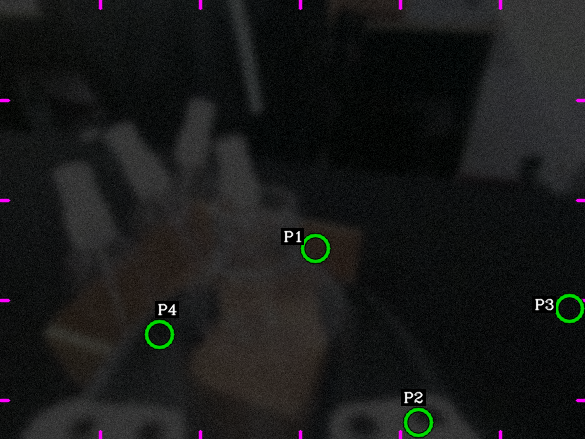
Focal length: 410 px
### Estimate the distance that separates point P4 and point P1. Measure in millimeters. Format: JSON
{"answer_mm": 226}

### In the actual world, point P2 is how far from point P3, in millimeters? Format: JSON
{"answer_mm": 285}

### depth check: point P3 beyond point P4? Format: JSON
{"answer": true}

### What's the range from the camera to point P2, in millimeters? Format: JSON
{"answer_mm": 74}

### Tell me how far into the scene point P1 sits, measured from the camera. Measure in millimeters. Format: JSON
{"answer_mm": 321}

